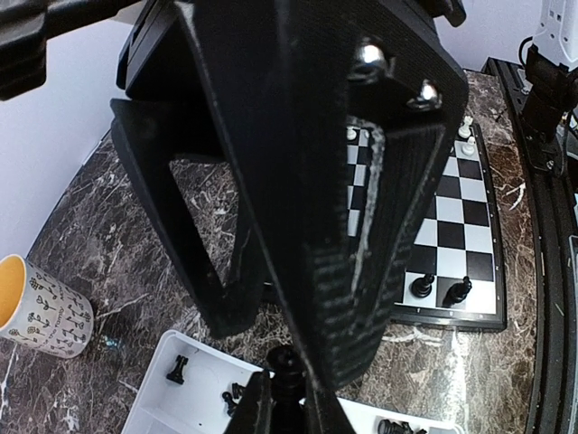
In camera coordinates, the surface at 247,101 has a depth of 1.5 inches.
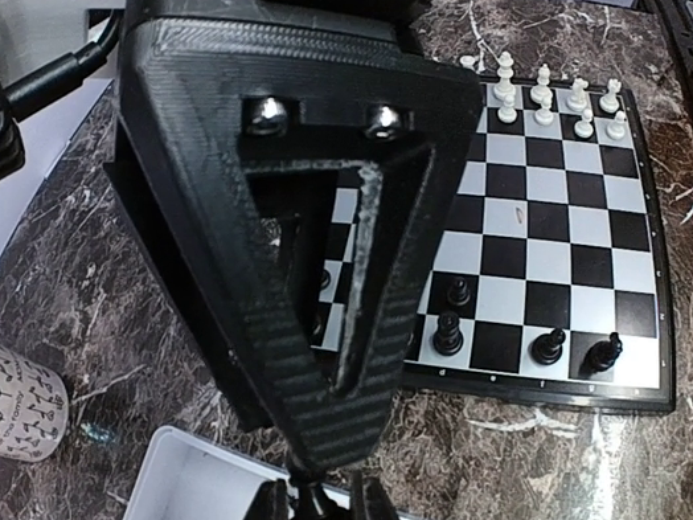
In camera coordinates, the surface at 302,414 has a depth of 2.9 inches.
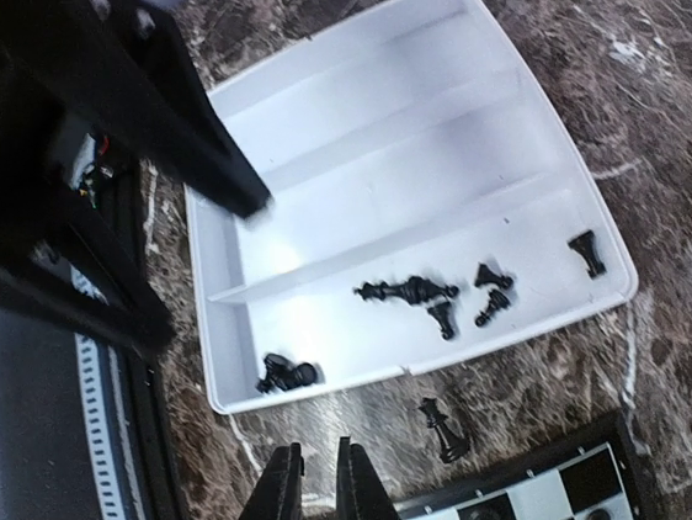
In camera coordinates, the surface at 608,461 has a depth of 7.4 inches.
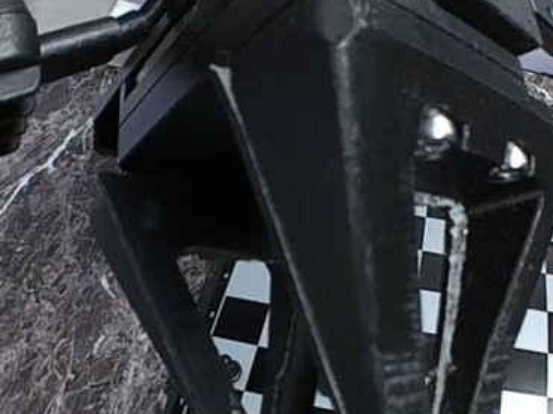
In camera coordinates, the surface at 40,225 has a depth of 16.6 inches.
